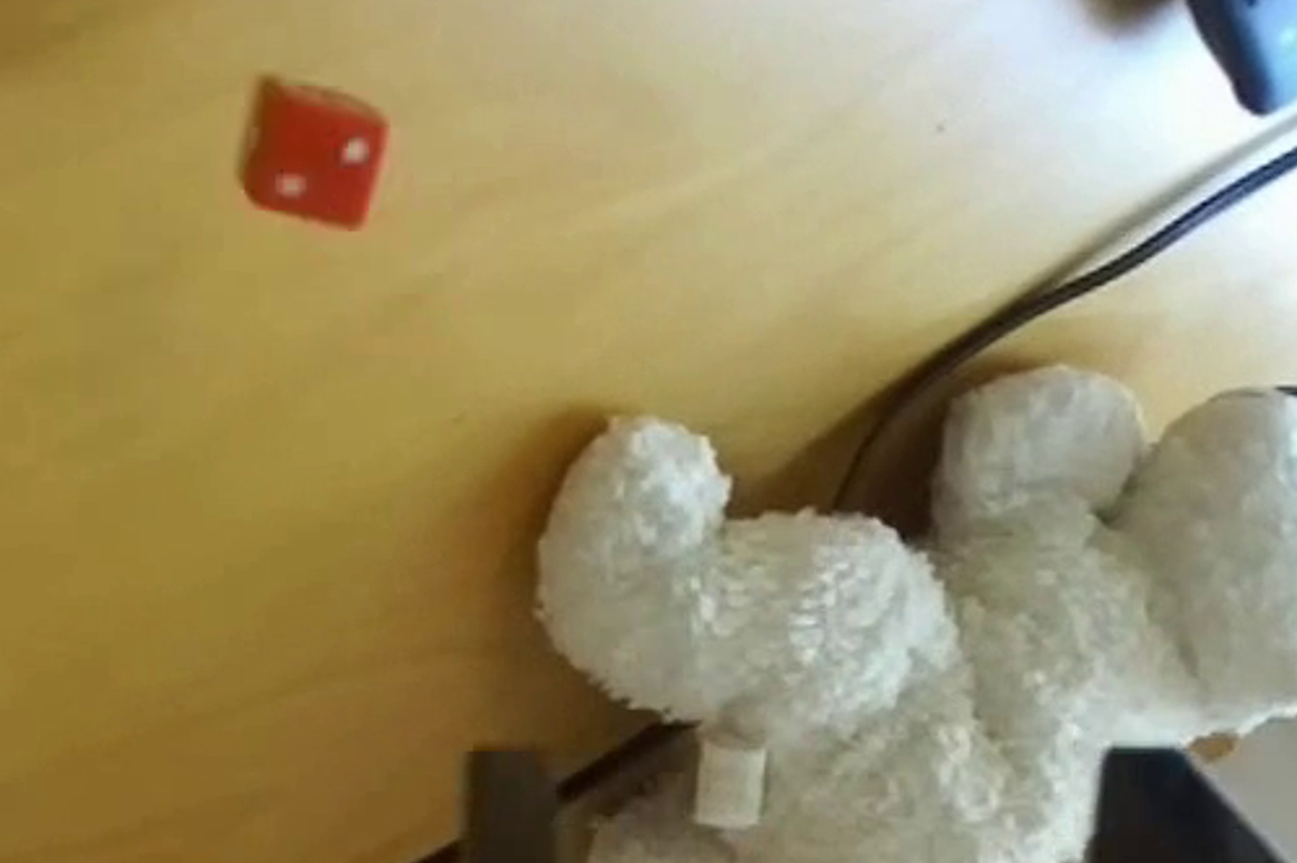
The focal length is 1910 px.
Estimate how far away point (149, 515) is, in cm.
32.8
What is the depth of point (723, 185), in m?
0.351
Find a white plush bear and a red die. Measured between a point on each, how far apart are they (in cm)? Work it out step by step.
White plush bear: pixel (996, 700), depth ≈ 39.7 cm
Red die: pixel (315, 162), depth ≈ 30.3 cm
Offset across the image ≈ 16.0 cm
Depth offset = 39.7 - 30.3 = 9.4 cm
Total distance = √(offset across the image² + depth offset²) = √(16.0² + 9.4²) = 18.6 cm
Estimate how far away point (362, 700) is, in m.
0.381
